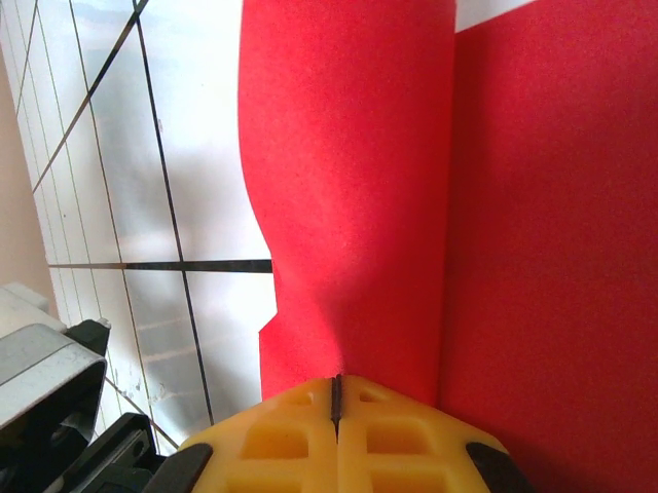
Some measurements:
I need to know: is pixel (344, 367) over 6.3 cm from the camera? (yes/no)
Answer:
yes
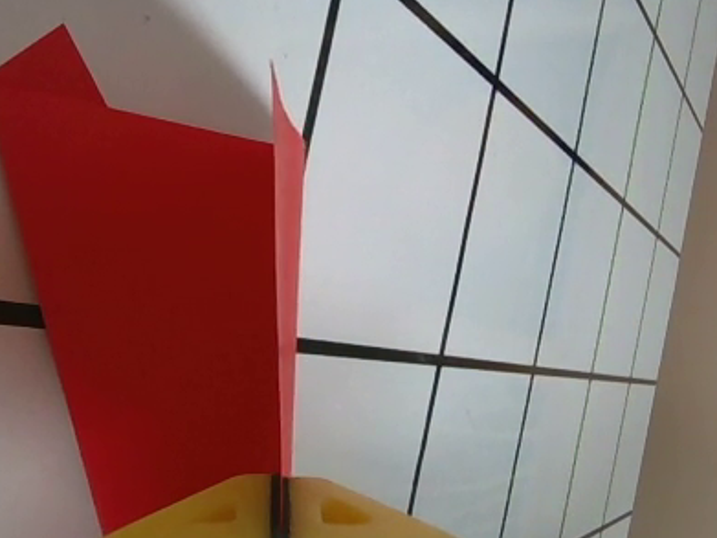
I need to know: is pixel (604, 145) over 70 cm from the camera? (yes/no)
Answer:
no
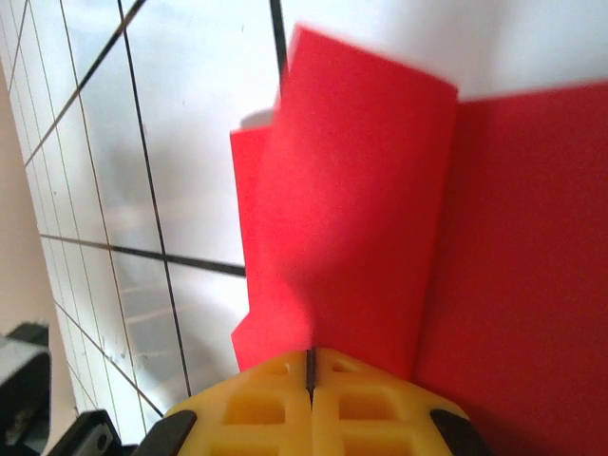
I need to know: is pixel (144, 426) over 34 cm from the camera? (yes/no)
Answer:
no
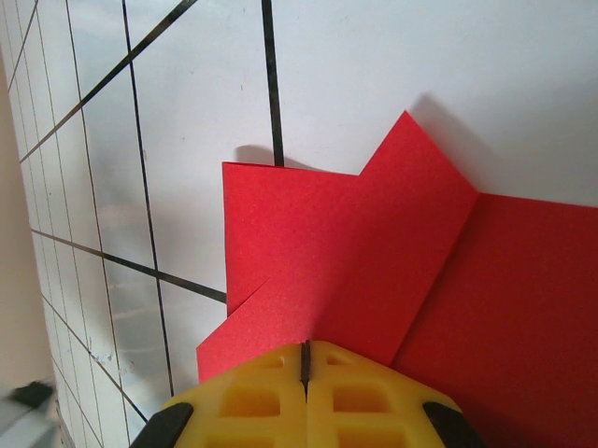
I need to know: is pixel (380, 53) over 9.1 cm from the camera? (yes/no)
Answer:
no
